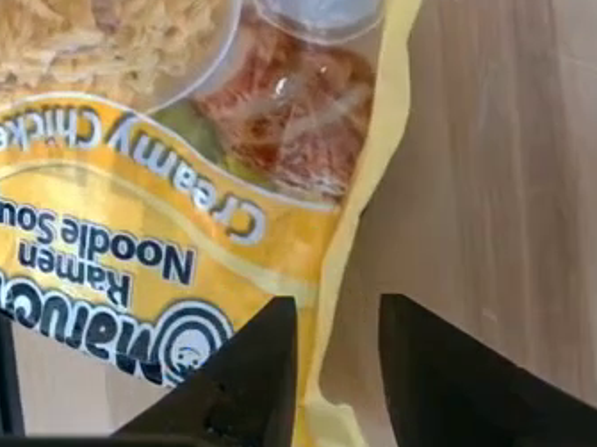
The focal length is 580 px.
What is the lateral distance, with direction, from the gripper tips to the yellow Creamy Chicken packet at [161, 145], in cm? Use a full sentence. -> Laterally, the yellow Creamy Chicken packet at [161, 145] lies away from the gripper tips by 3.7 centimetres left.
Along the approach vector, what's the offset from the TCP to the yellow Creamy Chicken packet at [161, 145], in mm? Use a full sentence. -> Looking down the gripper's axis, the fingertips are behind the yellow Creamy Chicken packet at [161, 145] by 31 millimetres.
